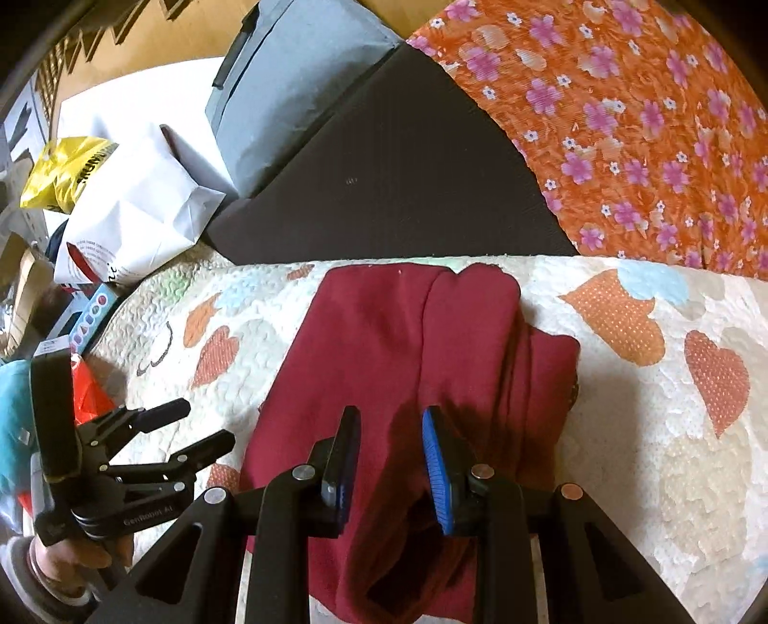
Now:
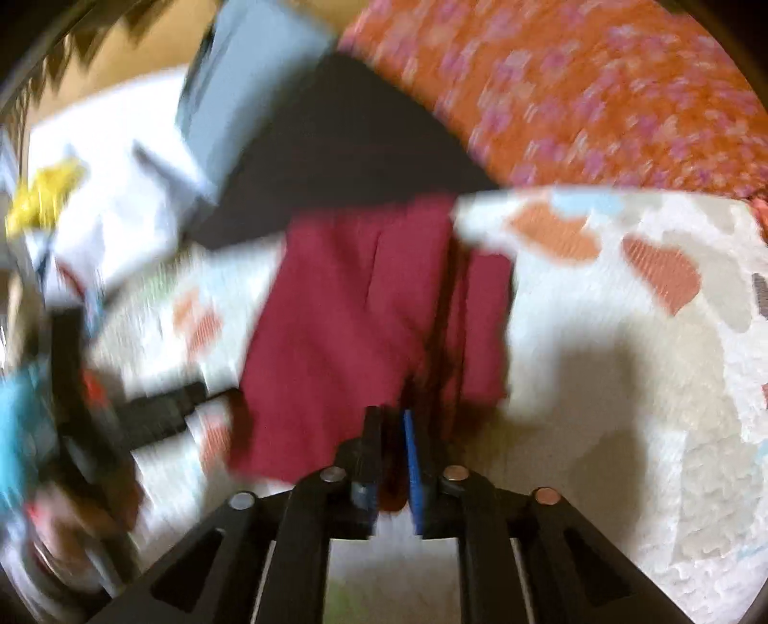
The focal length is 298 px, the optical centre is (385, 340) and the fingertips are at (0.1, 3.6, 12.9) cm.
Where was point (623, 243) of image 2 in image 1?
[684, 345]
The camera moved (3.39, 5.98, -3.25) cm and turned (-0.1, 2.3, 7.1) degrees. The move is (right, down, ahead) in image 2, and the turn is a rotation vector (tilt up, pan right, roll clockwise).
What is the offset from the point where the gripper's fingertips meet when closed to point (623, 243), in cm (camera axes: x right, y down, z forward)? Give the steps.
Match in image 1: (684, 345)
Lens distortion: too large to triangulate
Depth by eye ≈ 19.9 cm
Right of the camera ≈ 22.1 cm
Down from the camera ≈ -9.0 cm
From the fingertips = (right, down, depth) - fingertips = (22.1, -9.0, 19.9) - (0.1, 3.6, 12.9) = (22.0, -12.6, 7.0) cm
Between the fingers? no
